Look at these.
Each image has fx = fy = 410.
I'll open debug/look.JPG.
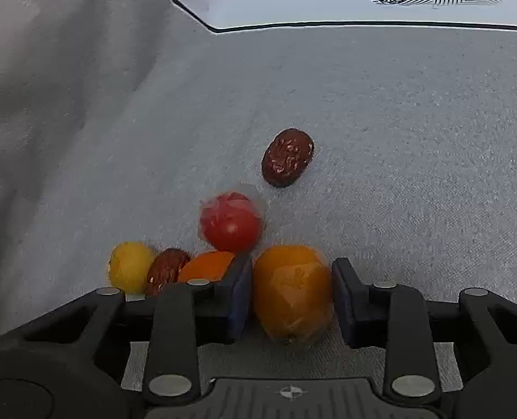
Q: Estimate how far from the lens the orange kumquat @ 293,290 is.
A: 148 mm
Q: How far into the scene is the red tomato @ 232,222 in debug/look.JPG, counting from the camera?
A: 195 mm
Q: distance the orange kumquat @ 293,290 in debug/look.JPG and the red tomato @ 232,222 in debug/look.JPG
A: 58 mm
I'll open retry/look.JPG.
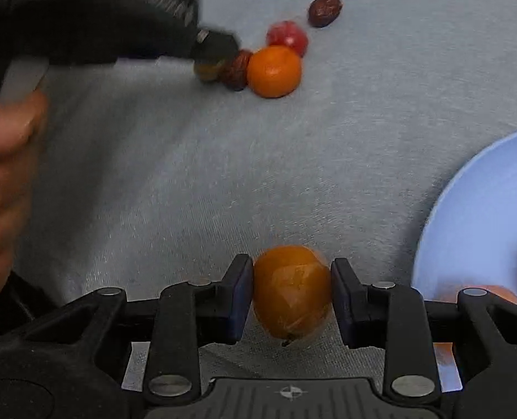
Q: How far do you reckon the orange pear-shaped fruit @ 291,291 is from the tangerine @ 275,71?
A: 178 mm
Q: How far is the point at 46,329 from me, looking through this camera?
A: 79 mm
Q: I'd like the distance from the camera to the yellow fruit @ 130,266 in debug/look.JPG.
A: 205 mm
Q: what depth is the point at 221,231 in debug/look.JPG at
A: 195 mm
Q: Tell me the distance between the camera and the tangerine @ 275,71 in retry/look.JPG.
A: 262 mm
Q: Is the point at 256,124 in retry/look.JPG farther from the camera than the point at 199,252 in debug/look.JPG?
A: yes
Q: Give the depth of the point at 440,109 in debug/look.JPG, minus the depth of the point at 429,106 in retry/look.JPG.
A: -33 mm
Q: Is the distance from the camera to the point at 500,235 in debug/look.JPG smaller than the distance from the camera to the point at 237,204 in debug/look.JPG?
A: yes
